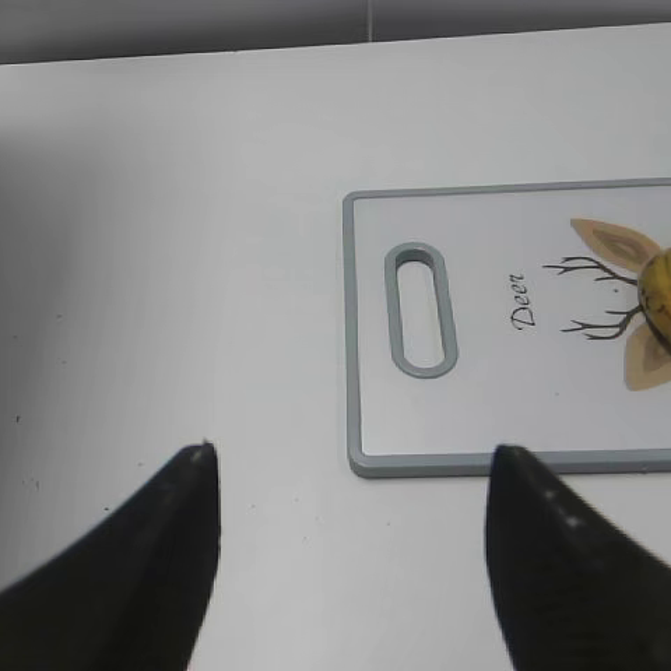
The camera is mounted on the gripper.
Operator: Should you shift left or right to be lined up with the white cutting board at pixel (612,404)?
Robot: Right.
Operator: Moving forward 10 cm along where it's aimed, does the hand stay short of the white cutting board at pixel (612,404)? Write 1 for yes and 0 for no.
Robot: 1
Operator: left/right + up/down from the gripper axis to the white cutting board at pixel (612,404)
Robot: Right by 15.0 cm, then down by 11.2 cm.
